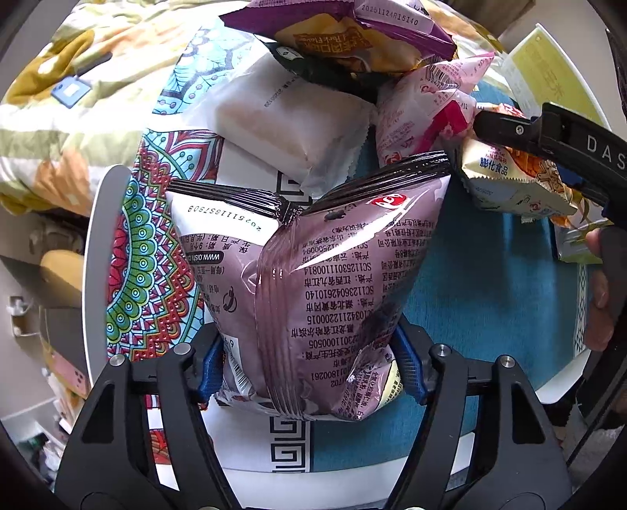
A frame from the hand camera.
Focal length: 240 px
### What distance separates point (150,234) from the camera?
Close to 126 millimeters.

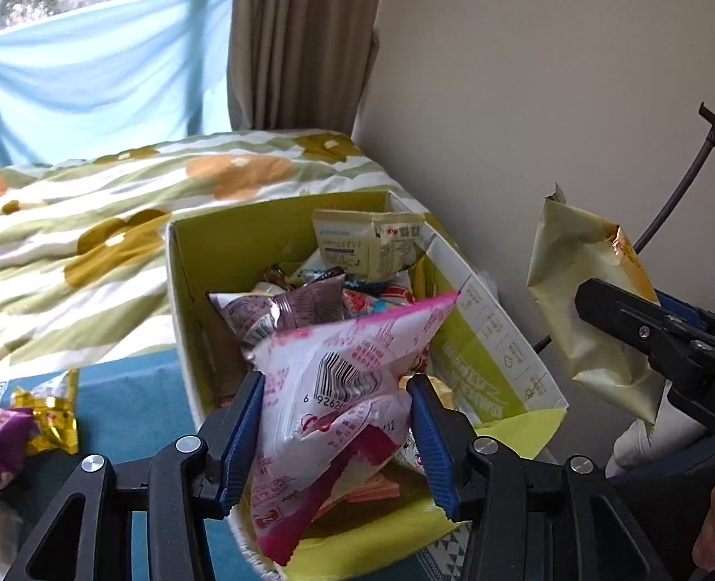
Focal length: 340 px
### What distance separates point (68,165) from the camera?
Close to 835 millimeters.

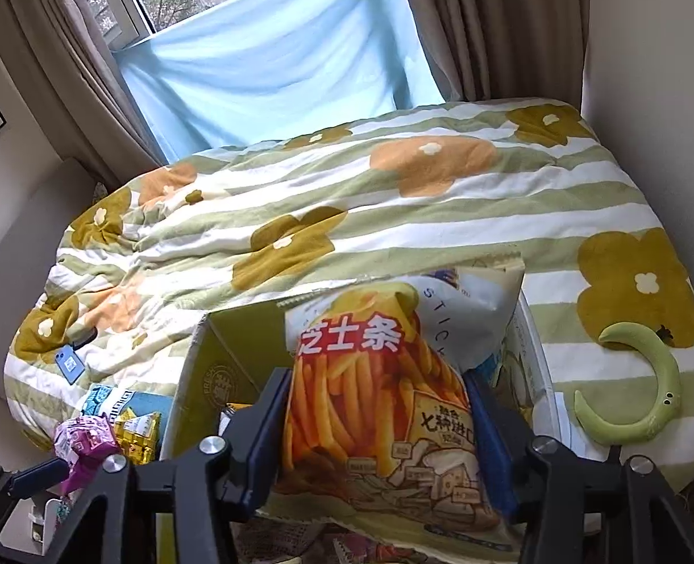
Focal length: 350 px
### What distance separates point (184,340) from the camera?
Close to 719 millimeters.

